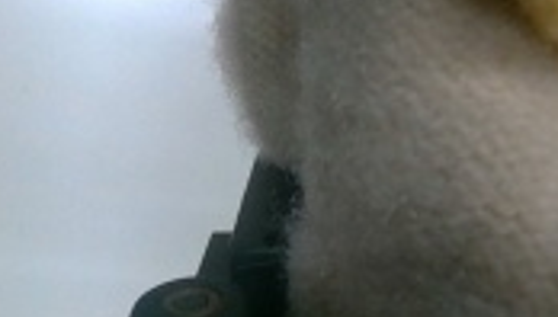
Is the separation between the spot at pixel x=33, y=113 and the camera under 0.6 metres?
yes
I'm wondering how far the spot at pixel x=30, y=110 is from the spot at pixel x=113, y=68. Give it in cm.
Somewhere around 2.9 centimetres.
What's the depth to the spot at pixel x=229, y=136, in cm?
About 23.9 centimetres.
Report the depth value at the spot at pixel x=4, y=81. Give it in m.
About 0.228 metres.
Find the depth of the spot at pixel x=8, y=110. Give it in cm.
It's 22.8 centimetres away.
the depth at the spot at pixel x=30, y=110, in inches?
The depth is 9.0 inches.
